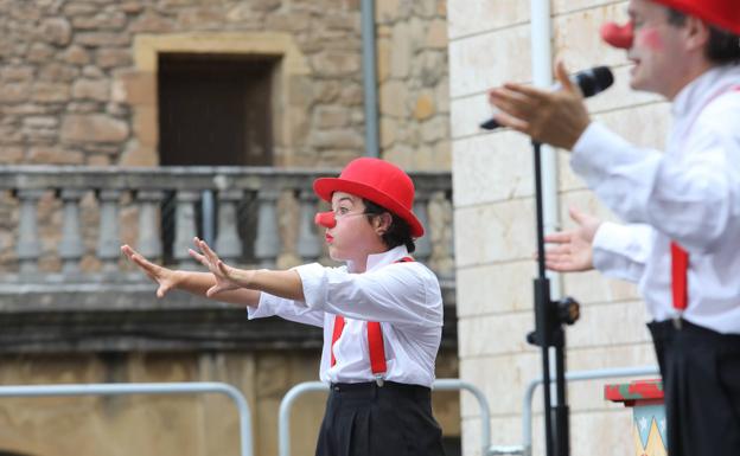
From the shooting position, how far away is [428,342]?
11.1 metres

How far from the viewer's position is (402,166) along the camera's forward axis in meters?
31.4

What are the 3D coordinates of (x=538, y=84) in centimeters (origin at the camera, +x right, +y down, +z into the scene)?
(77, -65, 1786)

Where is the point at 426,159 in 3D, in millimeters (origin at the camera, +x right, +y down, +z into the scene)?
(447, -545, 31125)

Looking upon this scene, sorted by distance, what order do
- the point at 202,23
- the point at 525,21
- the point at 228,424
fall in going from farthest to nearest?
1. the point at 202,23
2. the point at 228,424
3. the point at 525,21

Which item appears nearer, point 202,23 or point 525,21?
point 525,21

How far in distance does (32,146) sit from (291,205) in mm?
3028

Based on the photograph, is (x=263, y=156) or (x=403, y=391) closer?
(x=403, y=391)

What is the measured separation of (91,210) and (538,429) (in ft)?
41.5

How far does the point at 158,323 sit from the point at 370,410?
16.3 meters

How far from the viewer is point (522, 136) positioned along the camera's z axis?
18.4 meters

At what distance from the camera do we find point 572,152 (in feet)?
23.0

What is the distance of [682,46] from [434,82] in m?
23.8

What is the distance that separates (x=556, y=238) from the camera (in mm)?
8094

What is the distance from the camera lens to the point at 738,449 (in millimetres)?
7297

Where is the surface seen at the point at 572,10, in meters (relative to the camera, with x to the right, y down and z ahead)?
(0.92, -0.99, 17.84)

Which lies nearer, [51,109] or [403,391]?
[403,391]

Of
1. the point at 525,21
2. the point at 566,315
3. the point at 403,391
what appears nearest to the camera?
the point at 566,315

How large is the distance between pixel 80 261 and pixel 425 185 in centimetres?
259

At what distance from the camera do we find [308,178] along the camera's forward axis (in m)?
28.3

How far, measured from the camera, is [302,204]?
2819cm

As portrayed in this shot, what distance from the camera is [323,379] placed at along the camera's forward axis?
36.7ft

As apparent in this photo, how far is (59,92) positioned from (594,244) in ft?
77.3
